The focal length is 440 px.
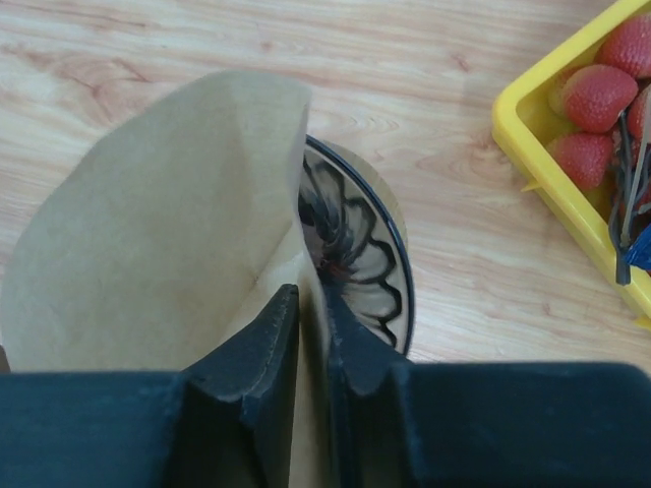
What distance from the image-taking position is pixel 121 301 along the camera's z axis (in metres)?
0.130

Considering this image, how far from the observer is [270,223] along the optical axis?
0.439ft

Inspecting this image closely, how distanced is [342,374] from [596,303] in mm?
326

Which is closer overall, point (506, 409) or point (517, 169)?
point (506, 409)

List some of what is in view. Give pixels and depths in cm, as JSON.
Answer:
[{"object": "filter", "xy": [159, 214], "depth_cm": 12.9}]

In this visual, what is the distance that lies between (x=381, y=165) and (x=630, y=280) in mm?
174

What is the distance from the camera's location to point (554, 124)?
0.319m

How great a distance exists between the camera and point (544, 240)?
332 millimetres

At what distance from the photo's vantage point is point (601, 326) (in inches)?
13.04

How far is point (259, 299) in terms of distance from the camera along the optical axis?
0.445 ft

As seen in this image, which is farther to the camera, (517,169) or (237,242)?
(517,169)

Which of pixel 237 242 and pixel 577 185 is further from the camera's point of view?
pixel 577 185

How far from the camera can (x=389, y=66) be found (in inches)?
13.16

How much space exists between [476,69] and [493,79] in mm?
15

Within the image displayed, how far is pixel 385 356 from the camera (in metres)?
0.085

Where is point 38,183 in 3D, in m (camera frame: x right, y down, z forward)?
(-0.235, -0.050, 0.346)

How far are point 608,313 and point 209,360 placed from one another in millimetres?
342

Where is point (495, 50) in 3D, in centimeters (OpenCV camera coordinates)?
(12.8, -14.6, 33.1)
